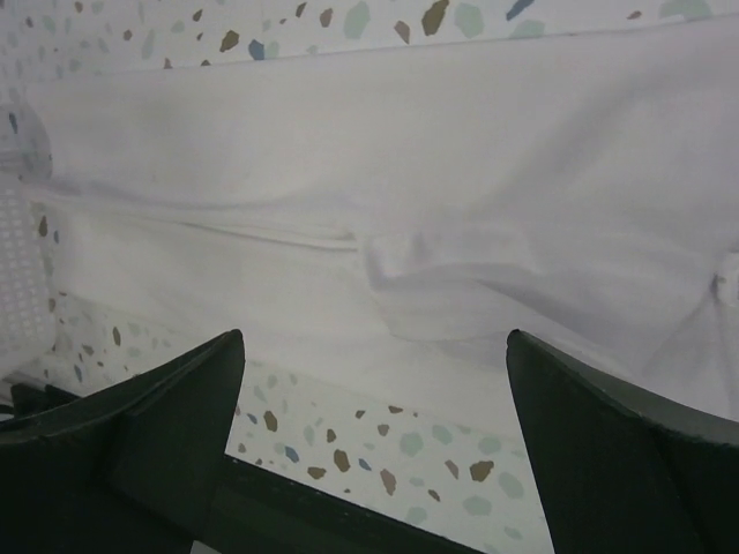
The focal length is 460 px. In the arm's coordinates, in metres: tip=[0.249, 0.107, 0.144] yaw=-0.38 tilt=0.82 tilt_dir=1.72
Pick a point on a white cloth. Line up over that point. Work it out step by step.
White cloth: pixel (539, 187)
Where the gripper would land: (485, 275)
Gap right in the picture ≈ 0.028 m
Gap up in the picture ≈ 0.050 m
Picture right, in the arm's axes = (cos(yaw), sin(yaw)) = (cos(-0.38), sin(-0.38)) = (0.929, -0.371)
Picture up, in the arm's axes = (-sin(yaw), cos(yaw)) = (0.371, 0.929)
Move = gap right × picture right + gap up × picture up = 0.028 × (0.929, -0.371) + 0.050 × (0.371, 0.929) = (0.045, 0.036) m
Goal = tip + move = (0.249, 0.107) + (0.045, 0.036) = (0.294, 0.143) m
Length of the move = √(0.045² + 0.036²) = 0.058 m
Lined up before moving (within 0.02 m)? 0.058 ≥ 0.02, so no
